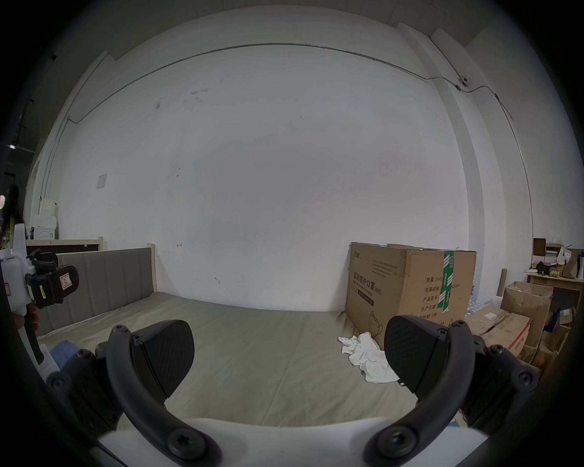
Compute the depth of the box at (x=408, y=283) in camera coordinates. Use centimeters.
53.3 cm

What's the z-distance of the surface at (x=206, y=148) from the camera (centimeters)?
113.4 cm

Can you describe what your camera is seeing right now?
My black gripper fingers are over a bed-like surface with a greenish-grey cover, with a white cloth and cardboard boxes on the right, a grey padded headboard on the left and a plain white wall behind.

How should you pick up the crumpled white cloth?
Pinch a raised fold gently between your fingers and lift it slowly.

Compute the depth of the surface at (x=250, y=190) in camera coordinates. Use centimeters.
113.8 cm

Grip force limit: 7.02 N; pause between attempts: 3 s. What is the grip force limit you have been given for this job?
7.02 N

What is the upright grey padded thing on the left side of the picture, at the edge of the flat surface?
A padded headboard

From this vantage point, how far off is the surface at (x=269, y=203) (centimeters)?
114.0 cm

